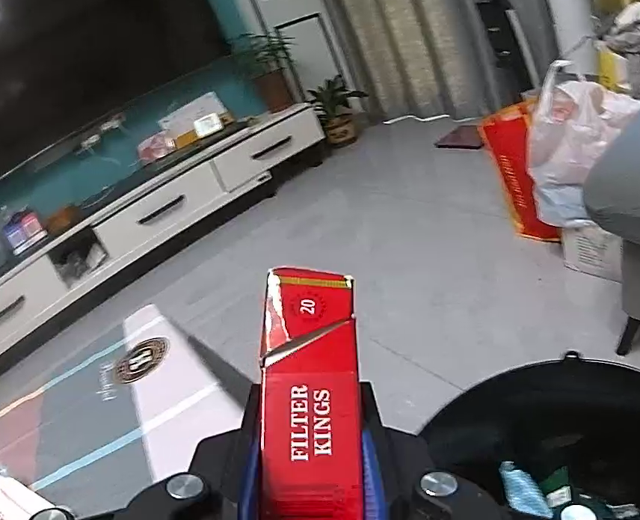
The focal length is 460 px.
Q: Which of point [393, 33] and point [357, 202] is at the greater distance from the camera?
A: Point [393, 33]
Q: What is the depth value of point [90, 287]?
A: 1.84 meters
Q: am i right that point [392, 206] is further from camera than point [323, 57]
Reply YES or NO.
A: NO
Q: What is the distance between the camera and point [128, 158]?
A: 2.08 meters
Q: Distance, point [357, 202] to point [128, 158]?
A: 1.14 meters
